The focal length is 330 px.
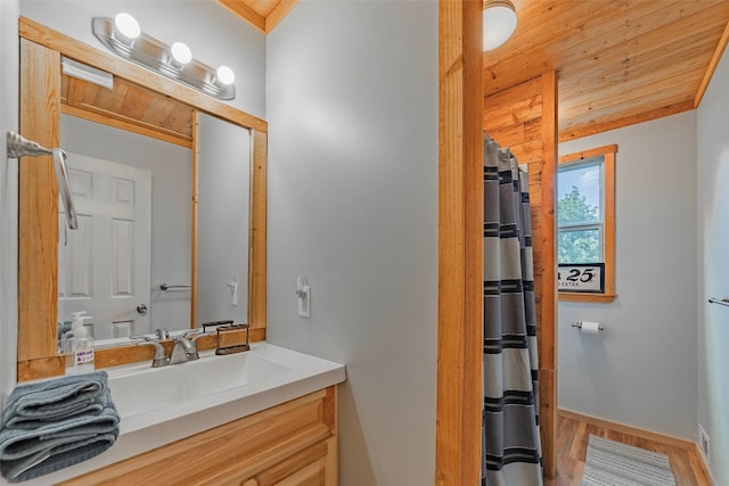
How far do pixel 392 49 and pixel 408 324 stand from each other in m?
0.95

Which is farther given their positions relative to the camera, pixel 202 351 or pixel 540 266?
pixel 540 266

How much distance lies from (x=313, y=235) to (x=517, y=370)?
3.86 feet

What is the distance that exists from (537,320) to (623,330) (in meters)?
1.15

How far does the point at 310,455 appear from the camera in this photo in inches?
46.4

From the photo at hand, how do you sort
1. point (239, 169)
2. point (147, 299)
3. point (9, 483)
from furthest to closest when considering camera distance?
point (239, 169) → point (147, 299) → point (9, 483)

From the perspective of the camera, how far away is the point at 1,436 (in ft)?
2.26

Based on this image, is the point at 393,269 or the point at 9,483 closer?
the point at 9,483

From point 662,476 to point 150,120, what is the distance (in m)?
3.41

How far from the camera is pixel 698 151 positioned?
2318 mm

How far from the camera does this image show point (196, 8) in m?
1.50

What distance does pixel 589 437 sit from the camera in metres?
2.52

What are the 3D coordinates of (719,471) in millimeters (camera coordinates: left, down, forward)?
(-1928, 1244, 1812)

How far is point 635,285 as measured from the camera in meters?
2.58

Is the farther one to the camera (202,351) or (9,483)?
(202,351)

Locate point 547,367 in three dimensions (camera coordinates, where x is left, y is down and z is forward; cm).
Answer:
(-109, 74, 199)

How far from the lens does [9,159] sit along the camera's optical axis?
34.0 inches

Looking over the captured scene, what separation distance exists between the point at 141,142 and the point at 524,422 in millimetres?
2146

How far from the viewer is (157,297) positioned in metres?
1.41

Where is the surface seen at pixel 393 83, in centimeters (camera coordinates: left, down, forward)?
(-10, -55, 116)

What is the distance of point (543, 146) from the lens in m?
2.02

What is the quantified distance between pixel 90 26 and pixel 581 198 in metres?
3.37

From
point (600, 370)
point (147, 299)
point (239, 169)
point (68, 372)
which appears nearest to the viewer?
point (68, 372)
